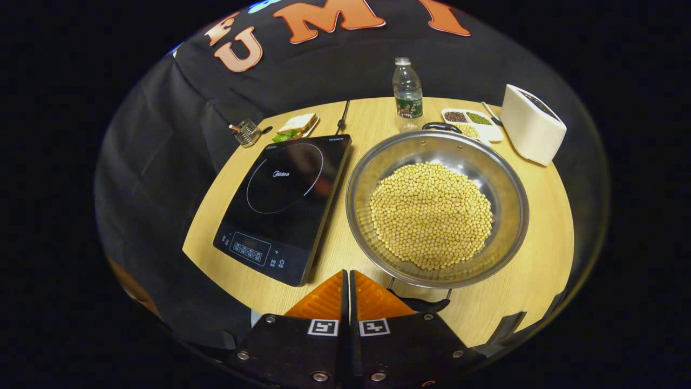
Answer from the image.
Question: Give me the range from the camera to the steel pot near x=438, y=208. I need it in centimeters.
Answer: about 24.1 centimetres

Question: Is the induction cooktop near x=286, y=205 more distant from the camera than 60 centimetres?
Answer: no

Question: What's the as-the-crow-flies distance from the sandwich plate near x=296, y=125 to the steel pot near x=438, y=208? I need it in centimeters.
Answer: about 46.2 centimetres

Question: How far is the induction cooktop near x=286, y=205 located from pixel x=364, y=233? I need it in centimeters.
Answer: about 15.3 centimetres

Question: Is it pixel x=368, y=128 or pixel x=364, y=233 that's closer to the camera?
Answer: pixel x=364, y=233

